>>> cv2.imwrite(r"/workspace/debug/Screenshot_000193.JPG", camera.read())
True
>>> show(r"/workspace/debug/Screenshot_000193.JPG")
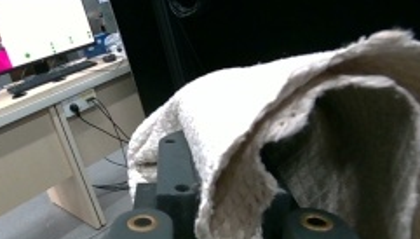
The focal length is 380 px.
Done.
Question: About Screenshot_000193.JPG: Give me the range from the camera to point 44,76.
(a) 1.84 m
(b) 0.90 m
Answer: (a) 1.84 m

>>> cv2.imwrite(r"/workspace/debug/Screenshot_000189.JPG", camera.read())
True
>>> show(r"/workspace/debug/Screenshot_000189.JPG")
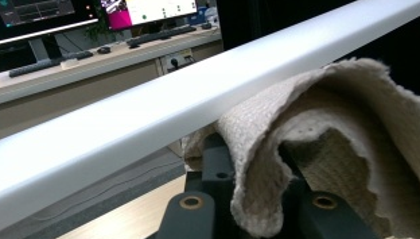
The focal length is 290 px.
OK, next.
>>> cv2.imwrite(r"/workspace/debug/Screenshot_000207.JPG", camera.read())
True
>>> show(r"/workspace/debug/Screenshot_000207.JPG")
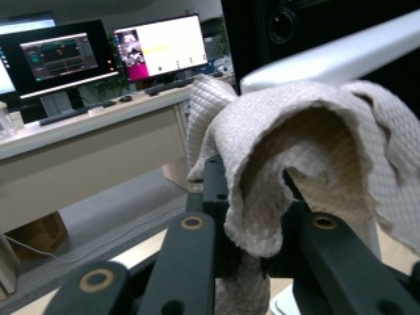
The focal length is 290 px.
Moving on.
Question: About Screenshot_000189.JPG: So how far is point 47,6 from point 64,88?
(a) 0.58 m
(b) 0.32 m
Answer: (a) 0.58 m

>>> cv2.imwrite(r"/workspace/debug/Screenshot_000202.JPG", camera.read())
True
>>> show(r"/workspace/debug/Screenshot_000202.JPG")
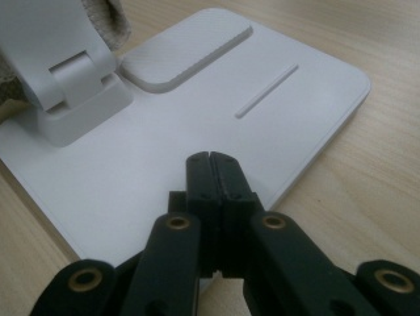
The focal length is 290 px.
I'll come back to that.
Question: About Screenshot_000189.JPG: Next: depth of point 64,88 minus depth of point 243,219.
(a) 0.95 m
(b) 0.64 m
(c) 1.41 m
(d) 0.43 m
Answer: (c) 1.41 m

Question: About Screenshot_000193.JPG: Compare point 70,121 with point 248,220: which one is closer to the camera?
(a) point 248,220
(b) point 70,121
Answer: (a) point 248,220

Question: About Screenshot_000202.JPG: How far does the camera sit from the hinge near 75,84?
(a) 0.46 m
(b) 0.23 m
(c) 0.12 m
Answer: (c) 0.12 m

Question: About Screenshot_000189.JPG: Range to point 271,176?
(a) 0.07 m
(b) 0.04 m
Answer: (a) 0.07 m

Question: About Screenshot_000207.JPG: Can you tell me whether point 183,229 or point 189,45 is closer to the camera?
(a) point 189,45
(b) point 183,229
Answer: (b) point 183,229

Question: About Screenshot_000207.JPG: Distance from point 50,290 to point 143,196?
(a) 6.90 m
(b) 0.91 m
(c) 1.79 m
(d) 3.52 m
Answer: (b) 0.91 m

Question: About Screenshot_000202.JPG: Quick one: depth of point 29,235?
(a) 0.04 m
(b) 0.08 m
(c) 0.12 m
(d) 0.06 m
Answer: (c) 0.12 m

